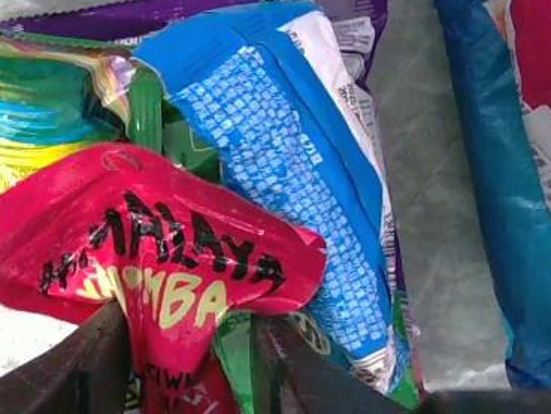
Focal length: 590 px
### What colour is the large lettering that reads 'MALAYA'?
Black

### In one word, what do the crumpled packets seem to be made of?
Plastic

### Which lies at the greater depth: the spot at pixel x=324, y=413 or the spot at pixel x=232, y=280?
spot at pixel x=232, y=280

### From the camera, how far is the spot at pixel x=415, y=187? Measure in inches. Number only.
9.2

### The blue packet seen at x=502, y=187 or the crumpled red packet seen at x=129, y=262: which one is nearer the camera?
crumpled red packet

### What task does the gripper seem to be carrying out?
Picking up a packet

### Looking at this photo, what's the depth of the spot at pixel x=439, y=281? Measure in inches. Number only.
9.5

